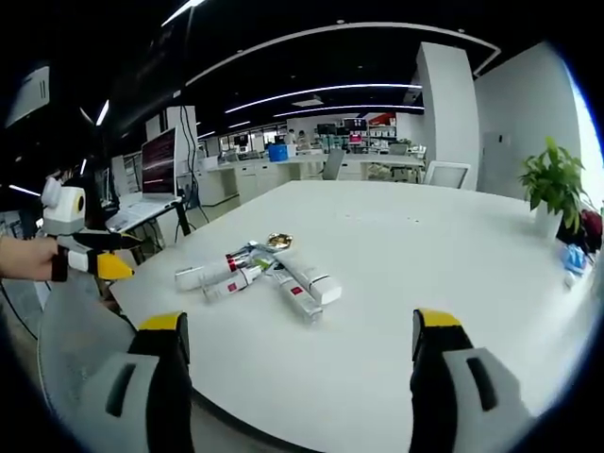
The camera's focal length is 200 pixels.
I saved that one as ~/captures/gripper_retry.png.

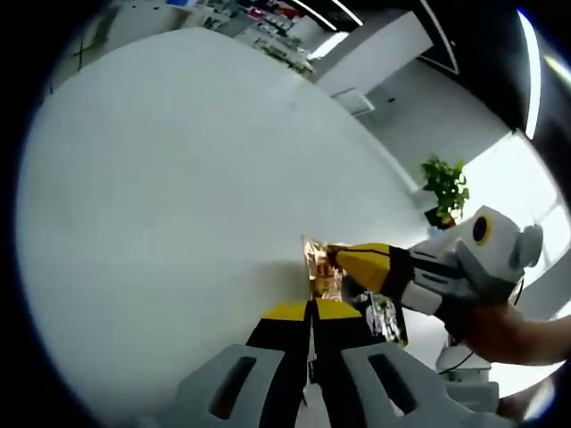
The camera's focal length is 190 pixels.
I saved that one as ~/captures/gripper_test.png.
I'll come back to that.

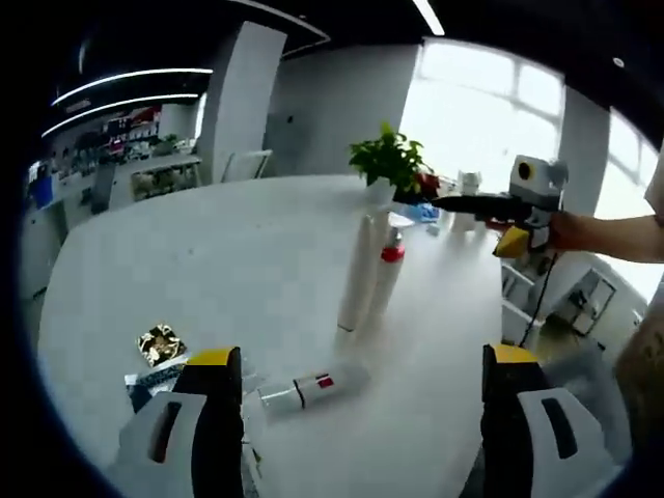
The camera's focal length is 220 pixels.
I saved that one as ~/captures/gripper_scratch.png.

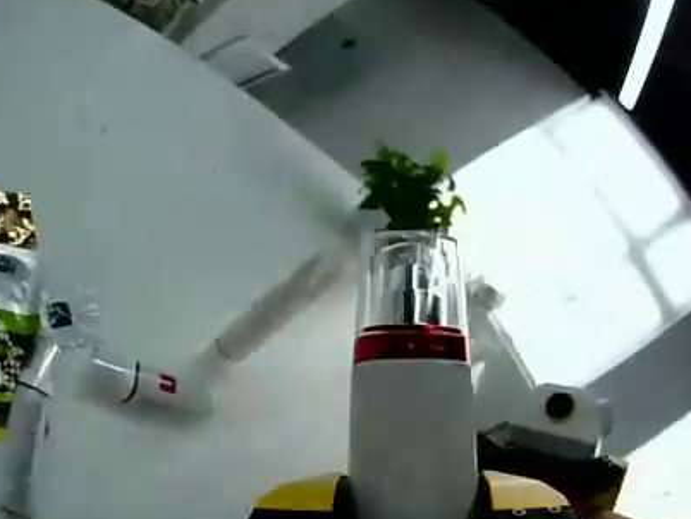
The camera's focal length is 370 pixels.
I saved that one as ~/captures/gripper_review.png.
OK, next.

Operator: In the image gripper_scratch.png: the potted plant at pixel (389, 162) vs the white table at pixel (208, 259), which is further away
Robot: The potted plant
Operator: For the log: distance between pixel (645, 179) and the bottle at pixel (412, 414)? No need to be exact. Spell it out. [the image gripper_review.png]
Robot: One hundred ten inches
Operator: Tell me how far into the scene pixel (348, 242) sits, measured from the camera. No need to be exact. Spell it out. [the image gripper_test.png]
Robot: Nine inches
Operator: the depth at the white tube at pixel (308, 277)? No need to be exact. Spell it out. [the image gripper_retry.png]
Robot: Thirteen inches
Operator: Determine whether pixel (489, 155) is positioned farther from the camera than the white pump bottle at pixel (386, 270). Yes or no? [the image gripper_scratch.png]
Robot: Yes
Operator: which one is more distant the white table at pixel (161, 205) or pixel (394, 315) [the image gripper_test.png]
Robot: Pixel (394, 315)
